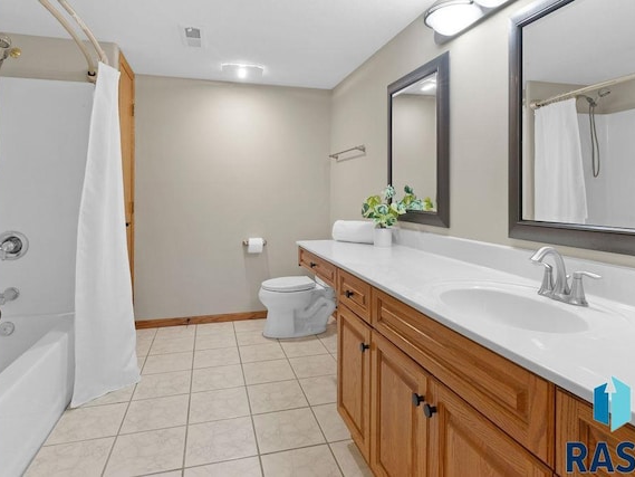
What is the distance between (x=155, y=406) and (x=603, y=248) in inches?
86.0

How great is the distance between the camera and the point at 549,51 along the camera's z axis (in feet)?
4.74

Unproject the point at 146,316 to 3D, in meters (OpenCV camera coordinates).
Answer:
(-1.51, 0.69, 3.38)

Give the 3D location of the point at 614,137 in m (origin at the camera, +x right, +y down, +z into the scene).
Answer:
(0.92, -0.31, 1.22)

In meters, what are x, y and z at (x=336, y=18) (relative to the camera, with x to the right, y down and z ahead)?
(0.11, -1.32, 2.32)

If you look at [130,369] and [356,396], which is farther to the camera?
[130,369]

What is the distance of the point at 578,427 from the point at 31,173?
3.01 m

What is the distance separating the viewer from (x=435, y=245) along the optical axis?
6.80ft

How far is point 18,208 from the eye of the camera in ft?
8.00

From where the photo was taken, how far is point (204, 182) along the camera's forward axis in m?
3.47

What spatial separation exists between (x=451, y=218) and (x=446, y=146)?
0.38m

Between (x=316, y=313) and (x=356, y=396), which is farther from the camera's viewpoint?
(x=316, y=313)

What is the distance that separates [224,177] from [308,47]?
4.47 ft

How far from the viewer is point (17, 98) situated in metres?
2.43

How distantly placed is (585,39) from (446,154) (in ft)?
2.60

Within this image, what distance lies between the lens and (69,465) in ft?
5.34

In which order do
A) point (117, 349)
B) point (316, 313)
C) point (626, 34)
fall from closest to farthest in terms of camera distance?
point (626, 34) < point (117, 349) < point (316, 313)

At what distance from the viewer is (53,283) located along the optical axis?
8.15 ft

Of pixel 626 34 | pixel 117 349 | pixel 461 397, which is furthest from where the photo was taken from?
pixel 117 349

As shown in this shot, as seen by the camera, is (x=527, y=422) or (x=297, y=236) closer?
(x=527, y=422)

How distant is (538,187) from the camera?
1505 millimetres

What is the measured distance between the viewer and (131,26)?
7.88 feet

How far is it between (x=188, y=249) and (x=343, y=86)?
2.03 m
